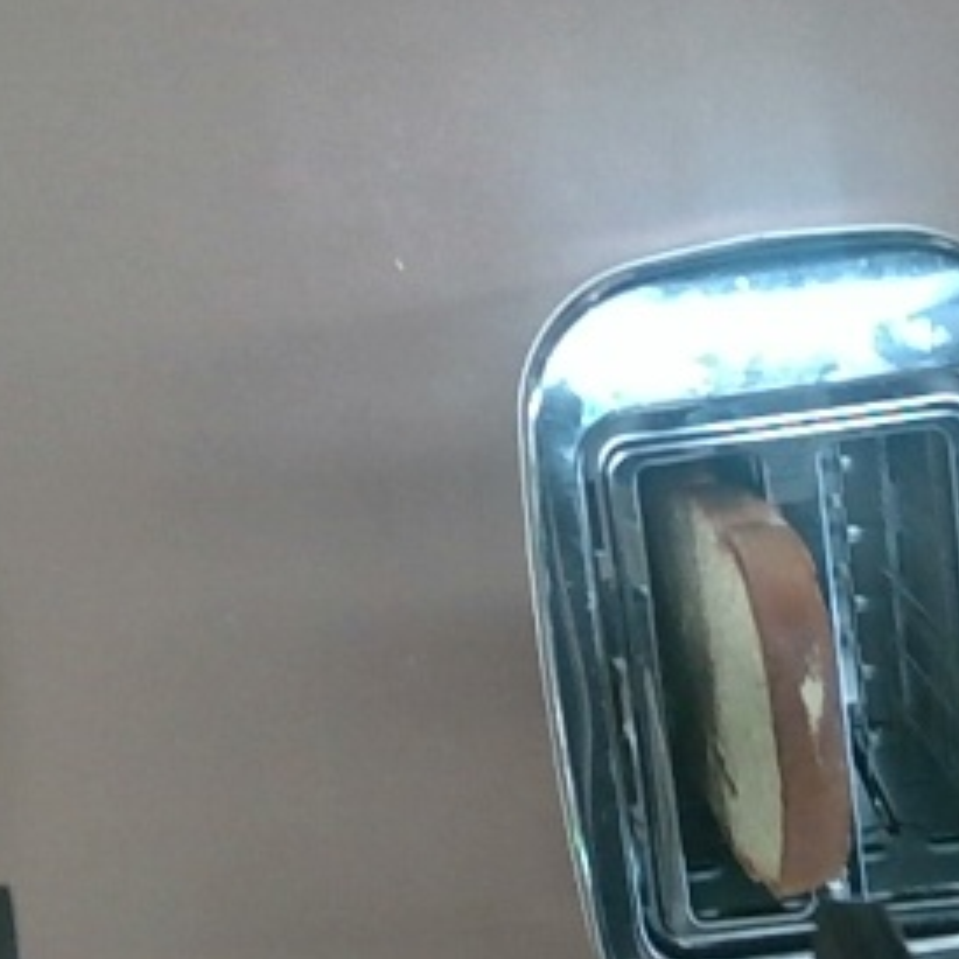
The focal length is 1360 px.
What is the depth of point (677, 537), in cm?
40.2
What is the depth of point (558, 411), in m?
0.39
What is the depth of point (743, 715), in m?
0.36
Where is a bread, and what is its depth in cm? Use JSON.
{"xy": [740, 607], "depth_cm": 35.2}
